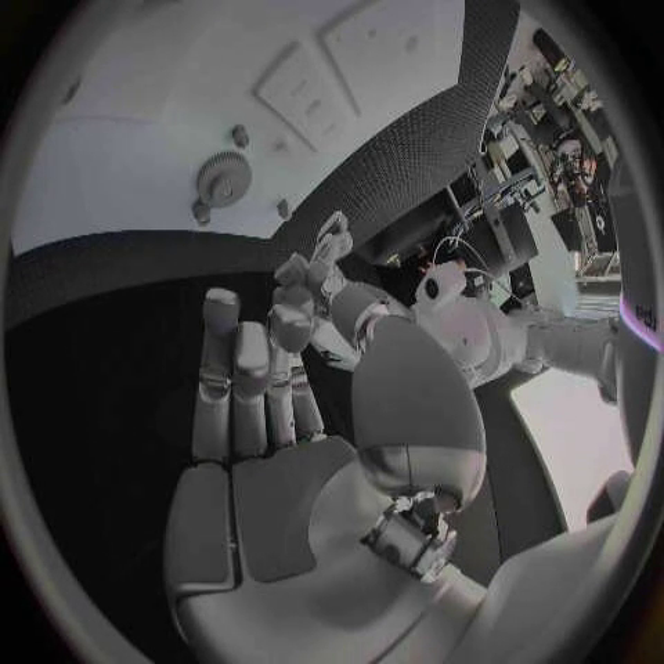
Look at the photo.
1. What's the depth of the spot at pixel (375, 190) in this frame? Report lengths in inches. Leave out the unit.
14.5
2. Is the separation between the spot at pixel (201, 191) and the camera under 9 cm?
nope
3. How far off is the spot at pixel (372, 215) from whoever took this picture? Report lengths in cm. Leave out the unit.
49.3
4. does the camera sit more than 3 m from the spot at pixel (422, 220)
nope
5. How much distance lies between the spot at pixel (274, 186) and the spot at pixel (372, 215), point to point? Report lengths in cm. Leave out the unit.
35.7
